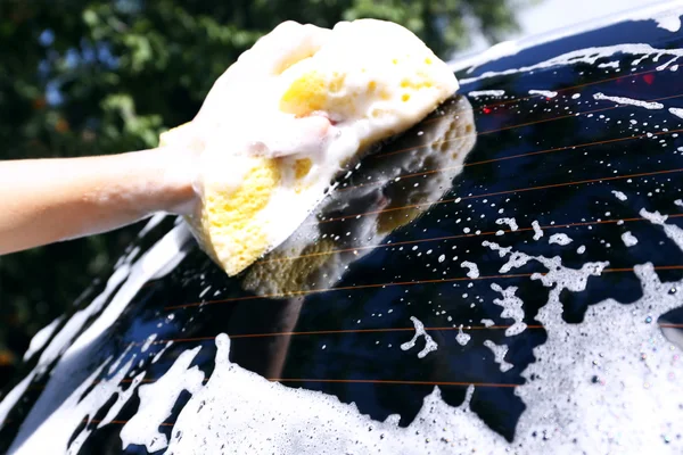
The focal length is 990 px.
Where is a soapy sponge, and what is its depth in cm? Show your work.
Pixel: (272, 117)
Edge pixels: (190, 224), (406, 31)
Size in the image = √((406 - 190)² + (224 - 31)²) = 290 px
Real size ≈ 20.0 cm
Distance from the camera = focal length · real size / size in the image = 990 · 20.0 / 290 = 68.3 cm
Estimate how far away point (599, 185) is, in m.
0.556
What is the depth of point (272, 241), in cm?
67.0
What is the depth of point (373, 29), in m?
0.695
